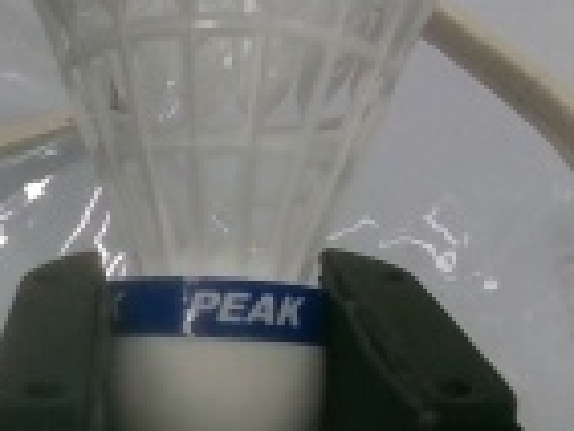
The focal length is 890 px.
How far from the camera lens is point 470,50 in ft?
0.58

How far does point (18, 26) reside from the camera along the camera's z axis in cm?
37.8

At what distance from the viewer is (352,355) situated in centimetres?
9.0

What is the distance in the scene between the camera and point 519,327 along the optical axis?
0.39 metres

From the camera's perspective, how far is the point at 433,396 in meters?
0.08

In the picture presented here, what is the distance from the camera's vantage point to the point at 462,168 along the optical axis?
0.41 m

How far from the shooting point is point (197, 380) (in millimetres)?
89

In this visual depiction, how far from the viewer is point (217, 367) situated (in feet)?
0.29

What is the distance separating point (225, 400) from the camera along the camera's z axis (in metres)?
0.09

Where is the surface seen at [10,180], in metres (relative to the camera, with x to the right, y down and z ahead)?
(-0.114, -0.015, 0.353)

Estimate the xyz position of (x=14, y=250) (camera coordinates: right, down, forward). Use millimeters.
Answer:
(-110, 14, 345)
